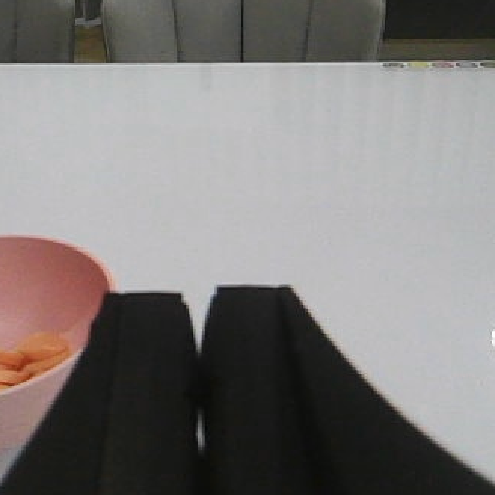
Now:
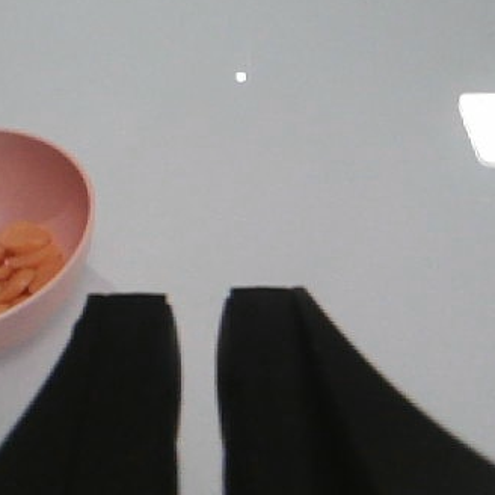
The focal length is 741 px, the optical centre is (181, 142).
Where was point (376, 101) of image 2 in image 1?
[394, 241]
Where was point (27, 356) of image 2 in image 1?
hidden
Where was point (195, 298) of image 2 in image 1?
hidden
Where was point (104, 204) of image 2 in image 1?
hidden
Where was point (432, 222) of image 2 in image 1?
[458, 346]
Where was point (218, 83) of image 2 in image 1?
[237, 224]
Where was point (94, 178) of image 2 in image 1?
hidden
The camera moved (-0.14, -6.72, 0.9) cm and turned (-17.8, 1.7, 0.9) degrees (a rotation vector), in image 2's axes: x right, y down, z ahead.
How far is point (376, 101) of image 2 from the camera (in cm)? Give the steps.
Match in image 1: (394, 241)
Lens distortion: small
Without the rotation = (394, 241) rotated by (17.8, -1.7, -0.9) degrees = (371, 6)
Disparity in y = 6 - 101 = -95 px
Pixels from centre = 6 - 142 = -136 px
Depth = (focal length * move down - pixels from centre * move ahead) / disparity = (741 * (-6.72) - (-136) * 0.9) / (-95) = (-4979.52 - (-122.4)) / (-95) = -4857.12 / (-95) = 51.1 cm
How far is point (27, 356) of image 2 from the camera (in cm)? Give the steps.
Match in image 1: hidden, so can't triangulate
Depth by eye: about 35.7 cm
